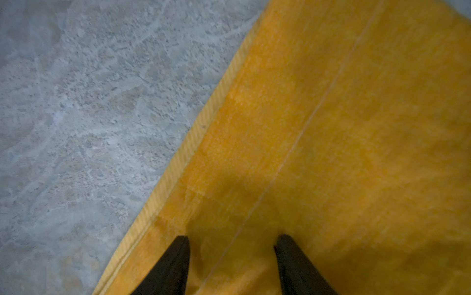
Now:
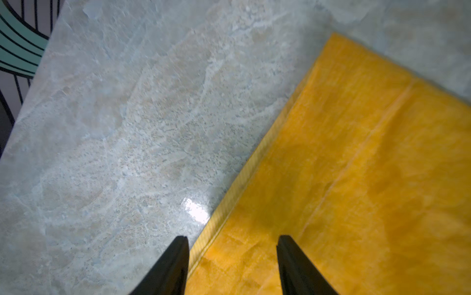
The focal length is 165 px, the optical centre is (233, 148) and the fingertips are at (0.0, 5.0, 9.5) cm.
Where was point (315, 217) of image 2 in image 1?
[292, 157]
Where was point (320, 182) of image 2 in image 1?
[297, 112]
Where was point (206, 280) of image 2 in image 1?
[160, 244]
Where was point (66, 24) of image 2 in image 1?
out of view
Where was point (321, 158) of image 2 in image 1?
[300, 82]
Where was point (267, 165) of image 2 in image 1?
[234, 95]
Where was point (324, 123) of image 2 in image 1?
[304, 32]
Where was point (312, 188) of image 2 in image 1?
[288, 122]
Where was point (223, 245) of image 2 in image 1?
[181, 200]
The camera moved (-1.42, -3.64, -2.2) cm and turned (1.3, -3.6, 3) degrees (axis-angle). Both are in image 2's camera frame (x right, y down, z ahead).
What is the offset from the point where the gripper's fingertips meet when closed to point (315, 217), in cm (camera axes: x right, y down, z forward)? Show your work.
Same point in image 1: (292, 157)
Lens distortion: small
Corrected for the turn = (292, 157) rotated by (-1.3, 3.6, -3) degrees = (305, 158)
Shift in y = 158 − 217 = -59 px
Pixels from centre = 158 − 148 = 10 px
Depth = (focal length × move down − pixels from centre × move ahead) / shift = (165 × (-3.64) − 10 × (-2.2)) / (-59) = (-600.6 − (-22)) / (-59) = -578.6 / (-59) = 9.8 cm
Right of the camera ≈ 4.9 cm
Down from the camera ≈ 3.9 cm
Offset = (right, down, depth) − fingertips = (4.9, 3.9, 9.8) − (0.0, 5.0, 9.5) = (4.9, -1.1, 0.3) cm
Would closing now pinch that exact spot? maybe
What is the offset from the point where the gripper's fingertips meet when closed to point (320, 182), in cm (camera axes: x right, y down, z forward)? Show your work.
Same point in image 1: (297, 112)
Lens distortion: small
Corrected for the turn = (297, 112) rotated by (-1.3, 3.6, -3) degrees = (307, 111)
Shift in y = 111 − 182 = -71 px
Pixels from centre = 111 − 148 = -37 px
Depth = (focal length × move down − pixels from centre × move ahead) / shift = (165 × (-3.64) − (-37) × (-2.2)) / (-71) = (-600.6 − 81.4) / (-71) = -682 / (-71) = 9.6 cm
Right of the camera ≈ 5.1 cm
Down from the camera ≈ 1.8 cm
Offset = (right, down, depth) − fingertips = (5.1, 1.8, 9.6) − (0.0, 5.0, 9.5) = (5.1, -3.2, 0.1) cm
Would closing now pinch that exact spot? no
